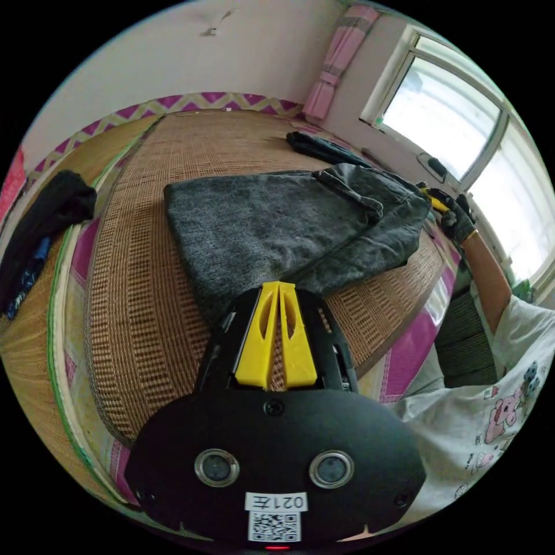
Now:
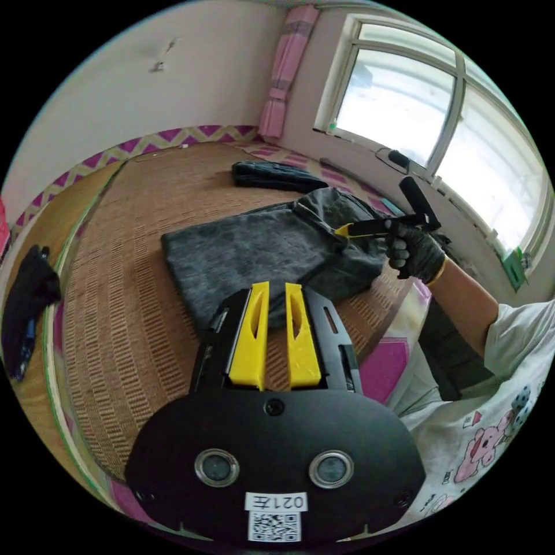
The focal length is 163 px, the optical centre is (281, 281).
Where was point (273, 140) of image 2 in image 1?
[316, 121]
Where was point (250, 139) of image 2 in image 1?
[293, 115]
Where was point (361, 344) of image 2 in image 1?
[399, 315]
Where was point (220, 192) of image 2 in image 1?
[273, 153]
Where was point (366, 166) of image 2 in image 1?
[406, 165]
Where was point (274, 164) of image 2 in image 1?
[325, 141]
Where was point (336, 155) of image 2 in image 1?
[377, 148]
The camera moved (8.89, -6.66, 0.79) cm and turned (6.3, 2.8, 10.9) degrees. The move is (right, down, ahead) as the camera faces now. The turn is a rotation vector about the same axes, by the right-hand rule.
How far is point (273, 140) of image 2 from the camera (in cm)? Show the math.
Match in image 1: (316, 121)
Lens distortion: too large to triangulate
Estimated depth ≈ 157.9 cm
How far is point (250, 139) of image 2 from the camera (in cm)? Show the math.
Match in image 1: (293, 115)
Lens distortion: too large to triangulate
Estimated depth ≈ 159.8 cm
